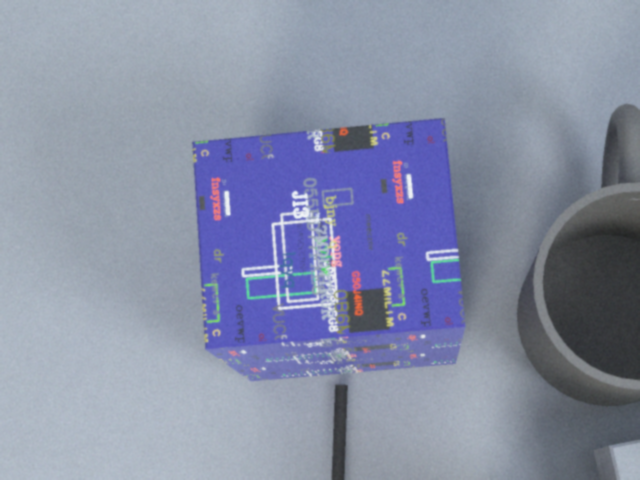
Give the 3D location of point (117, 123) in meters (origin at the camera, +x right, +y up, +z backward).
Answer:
(-0.083, 0.048, -0.565)

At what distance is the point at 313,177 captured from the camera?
0.433 m

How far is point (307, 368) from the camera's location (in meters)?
0.509

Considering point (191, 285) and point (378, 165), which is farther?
point (191, 285)

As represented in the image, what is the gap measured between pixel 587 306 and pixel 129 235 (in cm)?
18.3

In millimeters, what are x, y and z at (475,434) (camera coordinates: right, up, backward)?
(60, -75, -532)

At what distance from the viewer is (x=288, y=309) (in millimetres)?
426

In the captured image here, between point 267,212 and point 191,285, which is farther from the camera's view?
point 191,285

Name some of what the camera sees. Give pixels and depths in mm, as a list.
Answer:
- mug (591, 283): 536 mm

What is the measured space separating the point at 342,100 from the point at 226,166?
0.443 ft

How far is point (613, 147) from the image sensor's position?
1.688 ft

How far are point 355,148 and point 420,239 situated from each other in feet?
0.116

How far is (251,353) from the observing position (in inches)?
17.59

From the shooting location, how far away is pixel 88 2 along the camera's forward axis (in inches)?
22.68

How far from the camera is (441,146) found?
1.417 feet

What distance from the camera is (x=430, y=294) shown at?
0.423 metres

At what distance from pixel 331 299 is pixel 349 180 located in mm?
38

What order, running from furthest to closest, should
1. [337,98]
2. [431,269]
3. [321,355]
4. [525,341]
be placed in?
[337,98] → [525,341] → [321,355] → [431,269]
